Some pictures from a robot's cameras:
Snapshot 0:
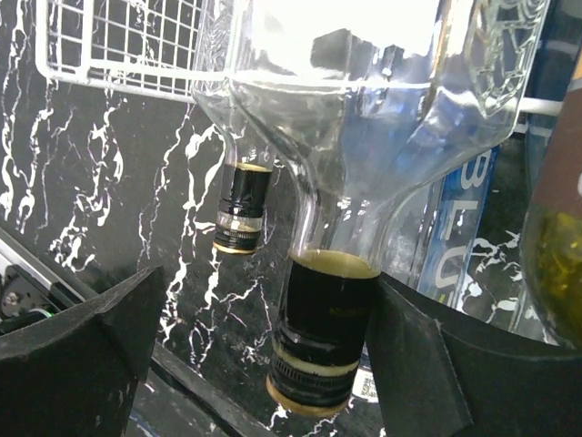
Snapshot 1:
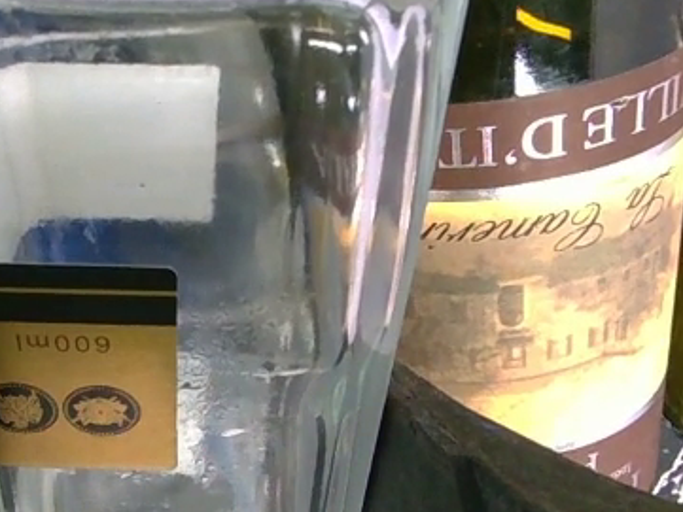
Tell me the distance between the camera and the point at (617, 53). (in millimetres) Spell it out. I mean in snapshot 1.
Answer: one hundred thirty-eight millimetres
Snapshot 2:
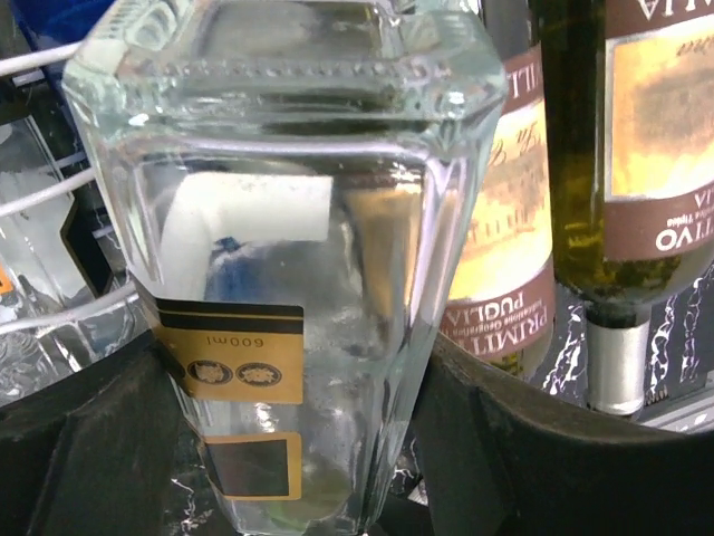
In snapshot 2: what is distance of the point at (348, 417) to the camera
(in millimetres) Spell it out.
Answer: one hundred nineteen millimetres
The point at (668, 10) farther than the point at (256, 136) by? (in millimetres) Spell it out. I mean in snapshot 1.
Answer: fifty-six millimetres
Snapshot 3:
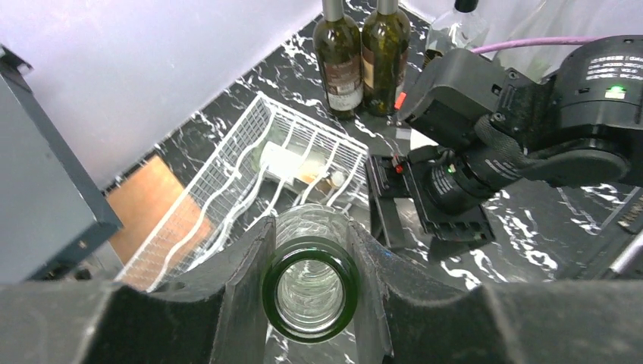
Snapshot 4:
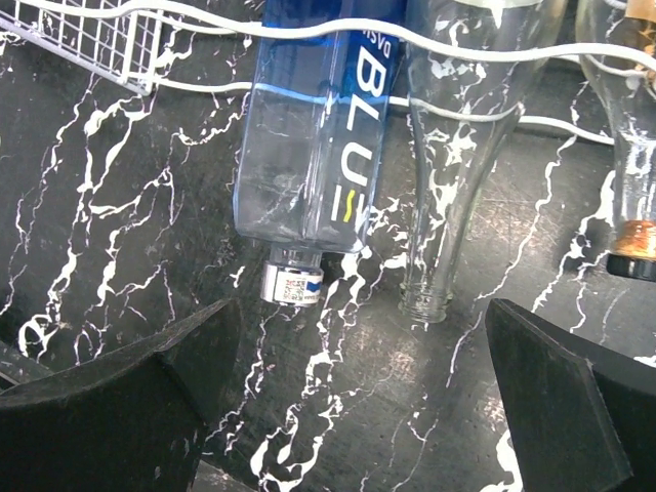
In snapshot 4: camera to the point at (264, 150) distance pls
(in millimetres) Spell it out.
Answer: two hundred forty millimetres
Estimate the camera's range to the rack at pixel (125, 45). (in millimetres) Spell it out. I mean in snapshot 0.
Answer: three hundred twenty-eight millimetres
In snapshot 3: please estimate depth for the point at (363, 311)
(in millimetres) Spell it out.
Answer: ninety-one millimetres
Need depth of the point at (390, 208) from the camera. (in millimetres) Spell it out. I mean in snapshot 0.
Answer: one hundred sixteen millimetres
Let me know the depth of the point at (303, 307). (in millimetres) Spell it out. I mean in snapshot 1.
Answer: one hundred one millimetres
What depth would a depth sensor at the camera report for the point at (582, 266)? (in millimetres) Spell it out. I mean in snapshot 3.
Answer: five hundred millimetres
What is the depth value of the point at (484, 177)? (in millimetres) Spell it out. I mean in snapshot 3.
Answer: two hundred sixty-eight millimetres
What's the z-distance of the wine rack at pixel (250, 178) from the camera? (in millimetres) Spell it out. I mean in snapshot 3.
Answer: six hundred thirty-five millimetres
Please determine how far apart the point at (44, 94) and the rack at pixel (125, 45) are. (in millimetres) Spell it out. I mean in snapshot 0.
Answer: one hundred twenty-four millimetres
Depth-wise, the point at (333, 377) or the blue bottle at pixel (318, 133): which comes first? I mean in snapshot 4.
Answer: the blue bottle at pixel (318, 133)
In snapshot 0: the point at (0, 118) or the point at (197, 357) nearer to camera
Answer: the point at (197, 357)
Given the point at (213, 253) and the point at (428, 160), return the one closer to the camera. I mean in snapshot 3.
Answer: the point at (428, 160)
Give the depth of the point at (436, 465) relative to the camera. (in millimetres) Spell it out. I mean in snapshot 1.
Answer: one hundred millimetres
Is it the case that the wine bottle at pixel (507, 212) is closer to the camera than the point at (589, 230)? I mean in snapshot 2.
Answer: yes
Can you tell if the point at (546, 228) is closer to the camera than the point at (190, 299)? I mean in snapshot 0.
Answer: yes
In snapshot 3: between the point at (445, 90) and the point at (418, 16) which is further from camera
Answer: the point at (418, 16)
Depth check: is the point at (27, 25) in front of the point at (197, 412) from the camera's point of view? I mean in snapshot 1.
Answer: yes
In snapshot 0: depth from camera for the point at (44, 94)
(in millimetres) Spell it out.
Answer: three hundred eighty-four millimetres
